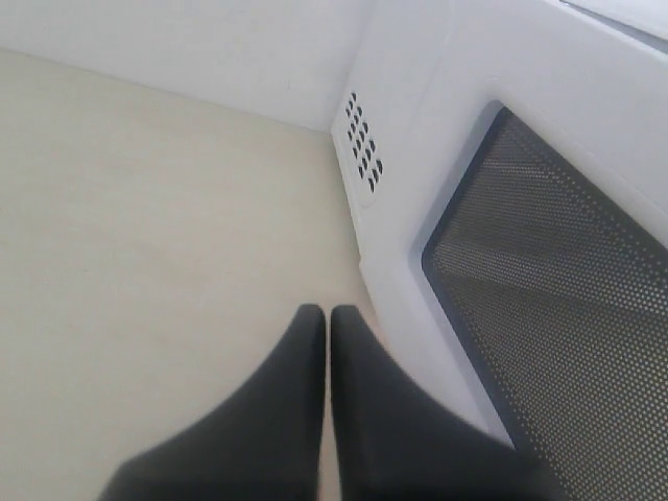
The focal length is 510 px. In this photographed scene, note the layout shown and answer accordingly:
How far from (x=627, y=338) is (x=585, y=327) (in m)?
0.021

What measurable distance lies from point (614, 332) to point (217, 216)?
315mm

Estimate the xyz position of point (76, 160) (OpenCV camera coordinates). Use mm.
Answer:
(-217, -57, 441)

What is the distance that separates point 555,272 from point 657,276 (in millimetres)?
52

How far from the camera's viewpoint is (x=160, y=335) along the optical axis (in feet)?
1.041

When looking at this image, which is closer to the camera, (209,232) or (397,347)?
(397,347)

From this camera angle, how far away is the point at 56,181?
0.409 metres

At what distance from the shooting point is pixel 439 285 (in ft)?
1.124

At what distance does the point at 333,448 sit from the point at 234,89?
54.8 cm

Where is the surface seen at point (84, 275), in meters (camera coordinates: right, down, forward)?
(-0.162, 0.031, 0.338)

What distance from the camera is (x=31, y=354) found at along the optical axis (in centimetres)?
28.0

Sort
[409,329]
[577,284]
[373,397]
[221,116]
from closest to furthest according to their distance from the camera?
[373,397]
[577,284]
[409,329]
[221,116]

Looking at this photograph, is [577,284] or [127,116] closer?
[577,284]

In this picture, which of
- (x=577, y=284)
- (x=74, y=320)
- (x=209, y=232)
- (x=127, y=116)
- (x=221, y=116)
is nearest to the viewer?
(x=577, y=284)

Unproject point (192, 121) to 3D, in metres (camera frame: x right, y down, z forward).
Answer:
(-0.154, -0.117, 0.568)

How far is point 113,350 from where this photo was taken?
0.298 metres

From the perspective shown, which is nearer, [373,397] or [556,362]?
[373,397]

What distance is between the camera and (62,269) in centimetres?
33.6

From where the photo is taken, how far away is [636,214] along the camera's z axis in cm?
20.3

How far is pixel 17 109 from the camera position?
1.563 feet

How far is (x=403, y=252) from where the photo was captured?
38.5cm

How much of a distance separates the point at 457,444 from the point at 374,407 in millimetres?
14

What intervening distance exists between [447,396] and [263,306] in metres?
0.140
